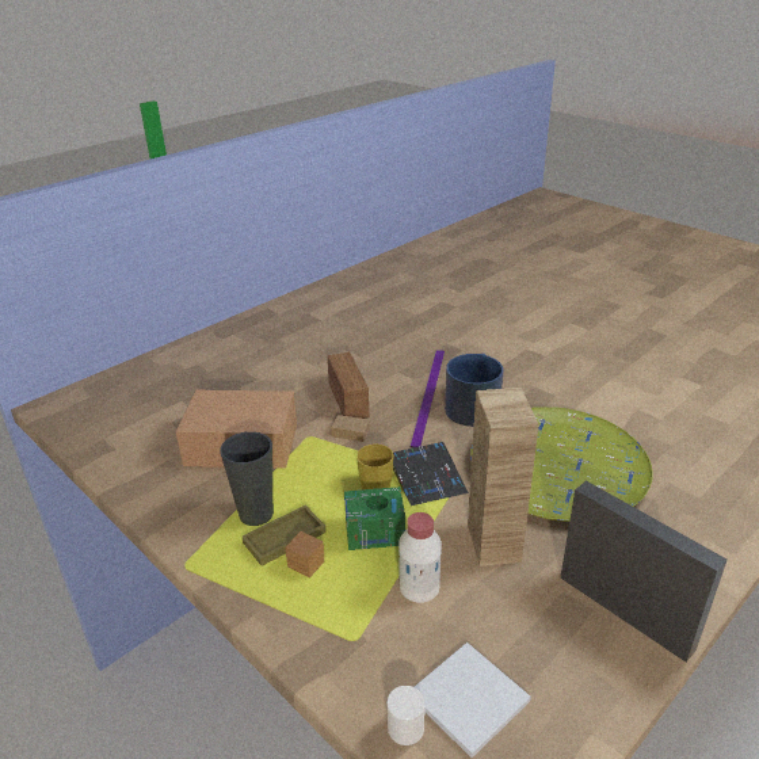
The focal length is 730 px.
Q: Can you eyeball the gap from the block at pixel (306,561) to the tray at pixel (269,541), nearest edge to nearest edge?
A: 1 cm
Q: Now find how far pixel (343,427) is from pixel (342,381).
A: 8 cm
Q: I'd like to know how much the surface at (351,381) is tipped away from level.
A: 0 degrees
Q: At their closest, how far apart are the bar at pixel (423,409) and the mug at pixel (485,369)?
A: 2 cm
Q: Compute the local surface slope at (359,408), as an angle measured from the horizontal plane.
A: 90 degrees
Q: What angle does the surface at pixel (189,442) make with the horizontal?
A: 90 degrees
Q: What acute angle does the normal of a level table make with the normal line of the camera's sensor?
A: 57 degrees
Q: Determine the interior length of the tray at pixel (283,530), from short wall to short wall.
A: 9 cm
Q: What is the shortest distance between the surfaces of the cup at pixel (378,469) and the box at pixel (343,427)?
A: 8 cm
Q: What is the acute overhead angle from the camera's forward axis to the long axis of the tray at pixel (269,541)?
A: 54 degrees
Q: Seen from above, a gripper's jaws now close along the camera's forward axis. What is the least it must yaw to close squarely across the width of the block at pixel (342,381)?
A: 73 degrees
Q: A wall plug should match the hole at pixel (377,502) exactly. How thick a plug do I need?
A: 3 cm
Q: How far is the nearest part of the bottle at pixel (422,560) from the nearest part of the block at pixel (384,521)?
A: 4 cm
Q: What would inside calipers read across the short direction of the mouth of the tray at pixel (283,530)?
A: 4 cm
